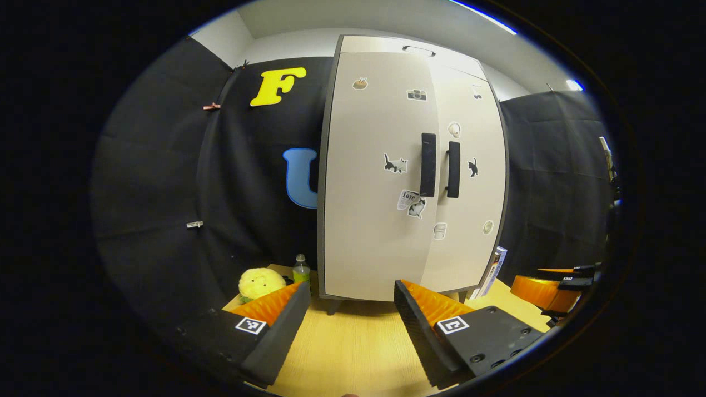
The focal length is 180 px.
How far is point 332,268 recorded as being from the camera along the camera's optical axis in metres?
0.39

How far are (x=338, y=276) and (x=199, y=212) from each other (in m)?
0.83

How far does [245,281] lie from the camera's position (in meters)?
0.44

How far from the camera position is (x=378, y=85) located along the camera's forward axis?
33.0 cm

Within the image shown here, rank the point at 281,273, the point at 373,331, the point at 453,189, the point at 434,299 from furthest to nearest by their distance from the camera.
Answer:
the point at 281,273 > the point at 373,331 > the point at 453,189 > the point at 434,299

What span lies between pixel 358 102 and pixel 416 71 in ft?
0.61

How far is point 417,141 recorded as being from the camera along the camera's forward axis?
33.0 centimetres

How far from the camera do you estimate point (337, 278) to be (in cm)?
39.2

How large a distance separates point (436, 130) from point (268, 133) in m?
0.75

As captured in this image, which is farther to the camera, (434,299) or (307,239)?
(307,239)

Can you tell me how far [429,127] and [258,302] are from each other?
0.41m

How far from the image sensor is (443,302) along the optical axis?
0.09 meters

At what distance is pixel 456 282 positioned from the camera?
1.253ft

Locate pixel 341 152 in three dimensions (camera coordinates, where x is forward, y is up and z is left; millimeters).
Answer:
(361, 111, 24)

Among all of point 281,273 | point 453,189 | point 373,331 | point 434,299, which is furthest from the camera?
point 281,273

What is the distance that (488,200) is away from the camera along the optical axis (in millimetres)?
351

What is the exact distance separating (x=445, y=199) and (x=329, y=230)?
0.27 m

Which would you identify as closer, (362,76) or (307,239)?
(362,76)

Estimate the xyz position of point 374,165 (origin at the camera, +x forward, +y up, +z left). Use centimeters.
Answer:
(35.5, 7.5, -4.5)

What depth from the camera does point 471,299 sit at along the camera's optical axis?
0.46 m

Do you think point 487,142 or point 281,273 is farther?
point 281,273

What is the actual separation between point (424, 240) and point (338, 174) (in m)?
0.24

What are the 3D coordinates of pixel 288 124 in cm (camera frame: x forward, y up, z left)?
(74.3, 40.4, 30.5)
